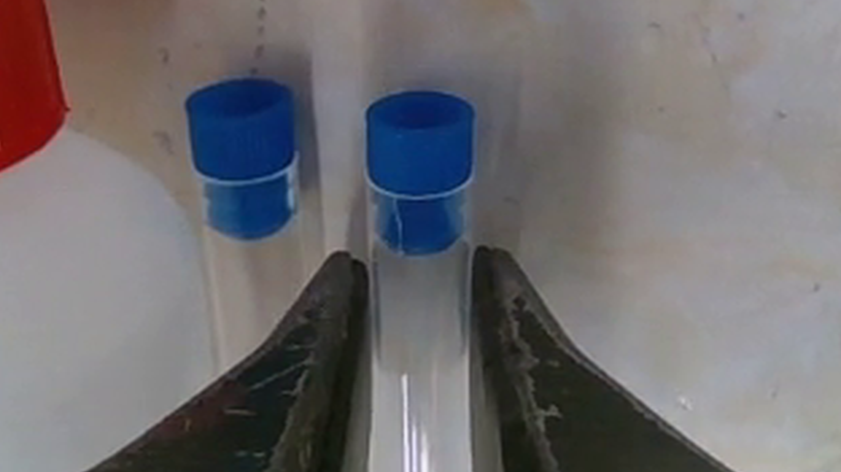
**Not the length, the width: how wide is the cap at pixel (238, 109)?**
1.2 cm

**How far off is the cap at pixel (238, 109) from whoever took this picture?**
13.6 cm

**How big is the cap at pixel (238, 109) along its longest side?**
1.9 cm

